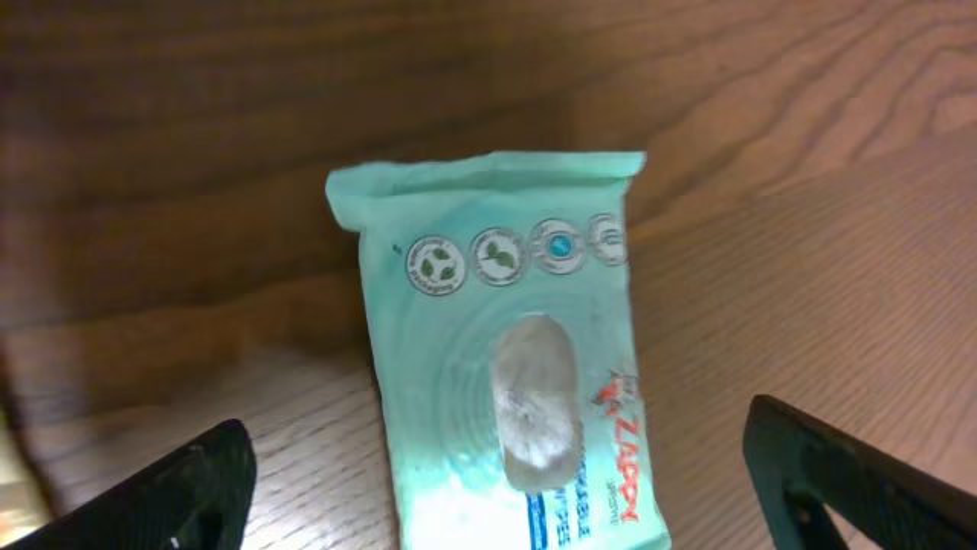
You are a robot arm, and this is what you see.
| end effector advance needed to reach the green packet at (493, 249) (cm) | 4.0 |
